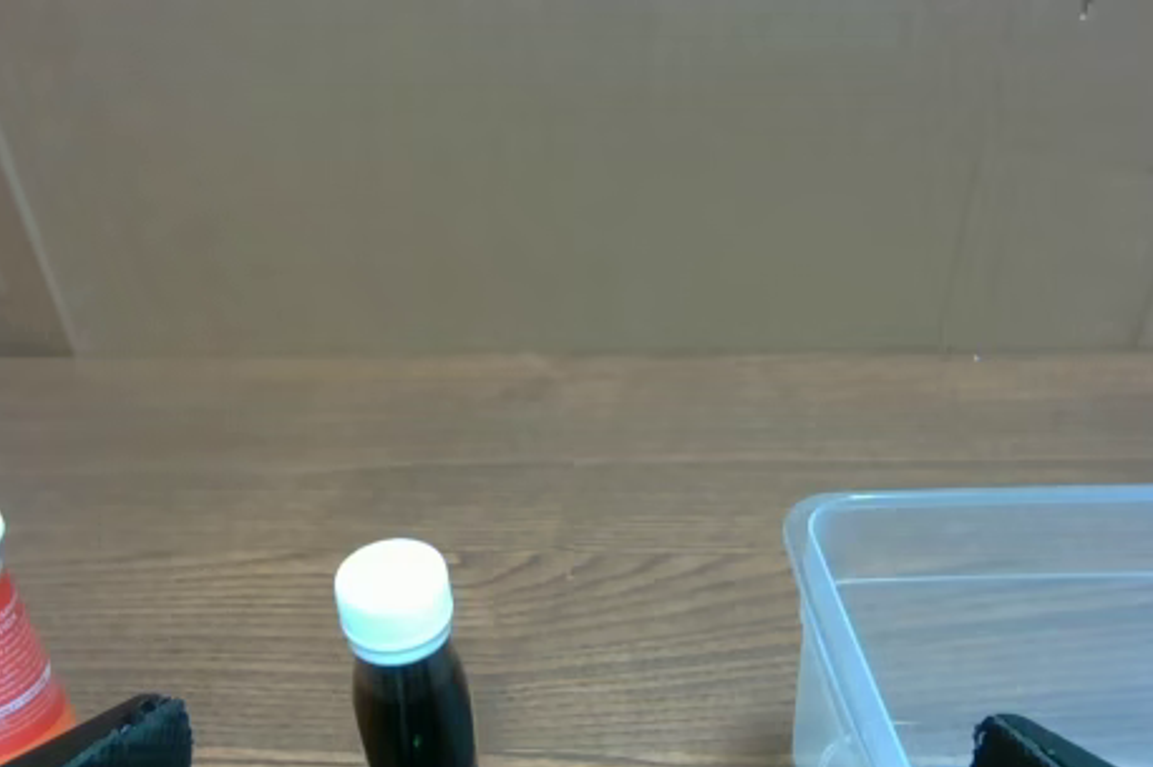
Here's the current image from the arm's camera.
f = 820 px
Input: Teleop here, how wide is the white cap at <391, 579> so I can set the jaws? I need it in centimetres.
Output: 2.8
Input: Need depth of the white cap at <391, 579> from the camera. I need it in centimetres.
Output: 21.3
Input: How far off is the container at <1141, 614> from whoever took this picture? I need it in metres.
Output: 0.274
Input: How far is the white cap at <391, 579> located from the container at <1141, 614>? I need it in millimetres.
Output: 248
